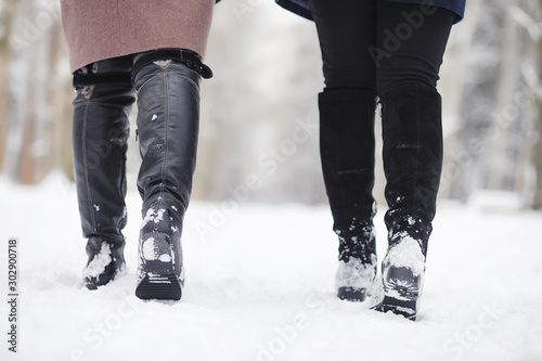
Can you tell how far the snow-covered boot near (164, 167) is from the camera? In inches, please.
Approximately 60.4 in
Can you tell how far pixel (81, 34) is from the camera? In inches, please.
Approximately 66.8 in
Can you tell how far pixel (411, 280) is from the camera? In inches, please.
Approximately 57.5 in
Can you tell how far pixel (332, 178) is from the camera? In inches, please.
Approximately 70.0 in
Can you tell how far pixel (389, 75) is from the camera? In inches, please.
Approximately 63.7 in
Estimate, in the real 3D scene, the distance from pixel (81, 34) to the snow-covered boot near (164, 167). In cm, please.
Approximately 40.2 cm
